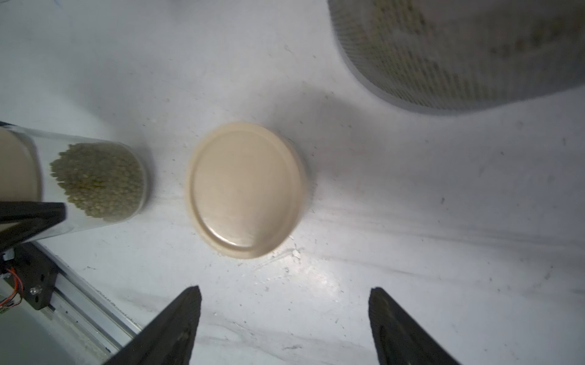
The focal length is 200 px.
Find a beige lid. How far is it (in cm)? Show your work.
Position in the image: (246, 180)
Edge pixels: (209, 244), (277, 136)
Apparent size = sqrt((277 - 209)**2 + (244 - 136)**2) = 128 px
Real size ~ 7.7 cm
Depth = focal length * real size / apparent size = 200 * 7.7 / 128 = 12.0 cm
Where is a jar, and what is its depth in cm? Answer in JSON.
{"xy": [84, 172], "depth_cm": 17.0}
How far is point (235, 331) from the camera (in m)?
0.215
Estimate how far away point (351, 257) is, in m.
0.180
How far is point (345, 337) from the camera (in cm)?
18.5
